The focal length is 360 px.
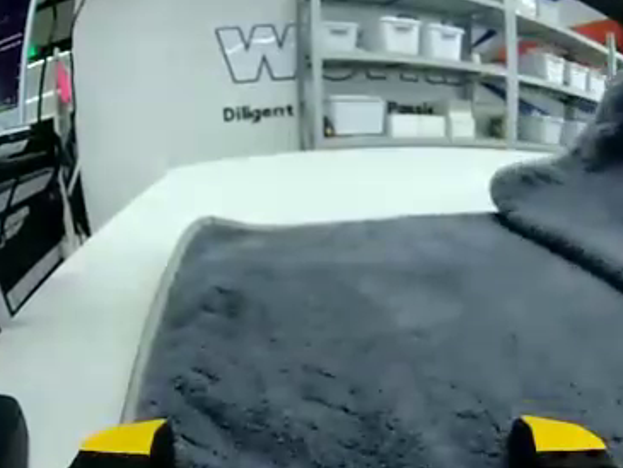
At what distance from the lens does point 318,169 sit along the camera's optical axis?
71.3cm

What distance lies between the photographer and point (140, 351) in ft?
0.55

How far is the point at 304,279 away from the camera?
0.23 m

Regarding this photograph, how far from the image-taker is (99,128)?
232.3cm

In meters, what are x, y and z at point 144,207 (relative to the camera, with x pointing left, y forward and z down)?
(0.258, 0.518, -0.044)

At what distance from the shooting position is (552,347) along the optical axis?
0.14 meters

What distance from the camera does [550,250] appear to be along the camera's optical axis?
263 mm

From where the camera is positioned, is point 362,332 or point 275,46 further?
point 275,46

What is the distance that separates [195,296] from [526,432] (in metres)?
0.19

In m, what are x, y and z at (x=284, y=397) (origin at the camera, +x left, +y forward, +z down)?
(0.012, 0.137, 0.066)

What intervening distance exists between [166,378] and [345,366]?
8.3 centimetres

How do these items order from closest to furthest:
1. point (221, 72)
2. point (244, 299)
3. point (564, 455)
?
point (564, 455) < point (244, 299) < point (221, 72)

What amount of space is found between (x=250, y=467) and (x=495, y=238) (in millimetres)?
272

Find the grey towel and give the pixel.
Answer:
(434, 369)

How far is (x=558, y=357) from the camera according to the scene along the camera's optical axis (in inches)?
5.35

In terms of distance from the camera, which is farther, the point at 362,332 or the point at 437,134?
the point at 437,134

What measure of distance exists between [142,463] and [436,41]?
102.65 inches

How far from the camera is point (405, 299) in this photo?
0.667 feet
